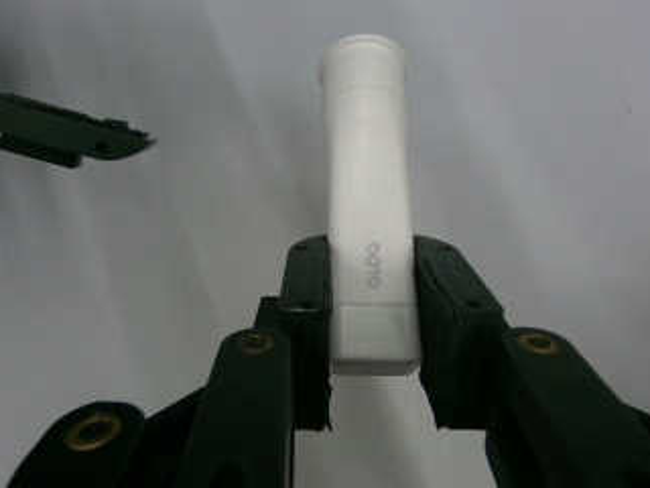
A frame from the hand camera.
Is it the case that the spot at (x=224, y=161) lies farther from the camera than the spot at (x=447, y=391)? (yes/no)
Yes
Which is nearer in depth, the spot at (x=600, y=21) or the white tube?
The white tube
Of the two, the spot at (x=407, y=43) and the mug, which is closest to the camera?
No mug in view, so I can't say.
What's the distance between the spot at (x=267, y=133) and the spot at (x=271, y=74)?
Approximately 3cm
